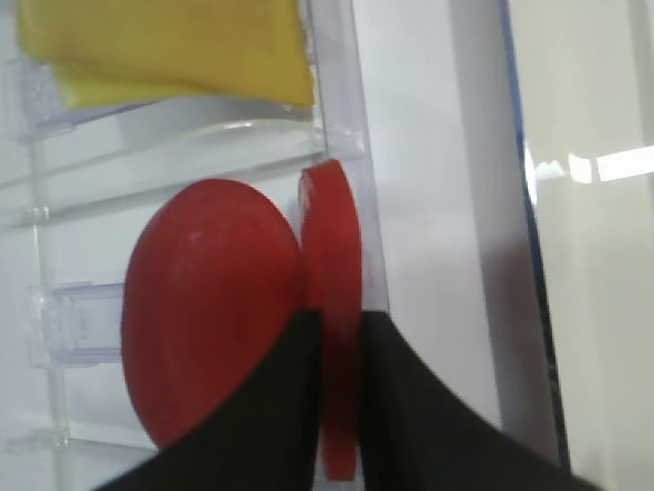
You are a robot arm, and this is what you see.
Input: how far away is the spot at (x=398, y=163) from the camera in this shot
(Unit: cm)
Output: 18.5 centimetres
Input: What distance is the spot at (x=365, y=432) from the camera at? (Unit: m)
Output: 0.105 metres
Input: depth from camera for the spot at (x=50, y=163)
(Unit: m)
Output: 0.269 metres
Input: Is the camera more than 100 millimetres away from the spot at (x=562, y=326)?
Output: yes
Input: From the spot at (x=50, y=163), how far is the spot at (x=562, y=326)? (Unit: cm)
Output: 23.8 centimetres
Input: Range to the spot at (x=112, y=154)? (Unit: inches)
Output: 9.8 inches
